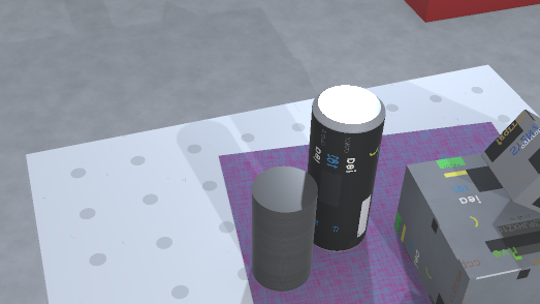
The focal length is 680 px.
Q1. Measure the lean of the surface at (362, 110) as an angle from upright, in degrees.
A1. Approx. 90°.

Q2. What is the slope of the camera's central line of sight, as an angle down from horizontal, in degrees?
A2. Approx. 41°.

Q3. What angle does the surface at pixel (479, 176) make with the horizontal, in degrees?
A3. Approx. 0°.

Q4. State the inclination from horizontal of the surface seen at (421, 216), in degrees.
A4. Approx. 90°.

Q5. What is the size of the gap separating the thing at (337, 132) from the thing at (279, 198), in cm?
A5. Approx. 1.0cm.

